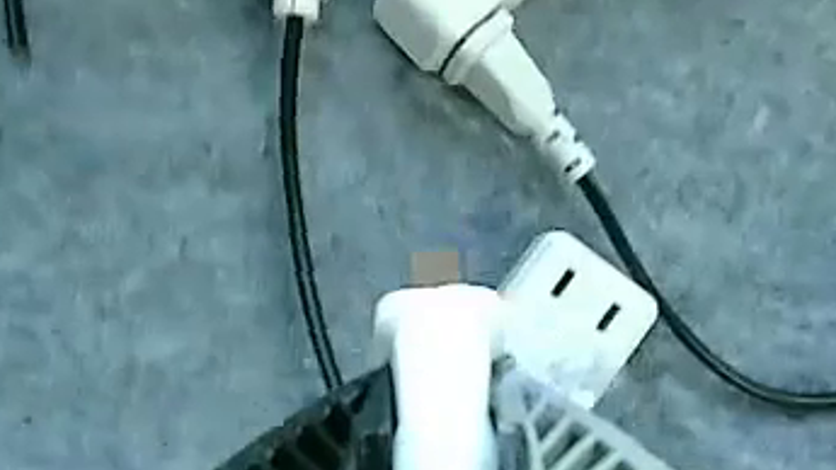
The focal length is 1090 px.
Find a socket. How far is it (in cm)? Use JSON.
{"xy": [580, 313], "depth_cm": 22.3}
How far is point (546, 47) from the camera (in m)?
0.25
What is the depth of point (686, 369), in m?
0.25
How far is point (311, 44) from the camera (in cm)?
24.3
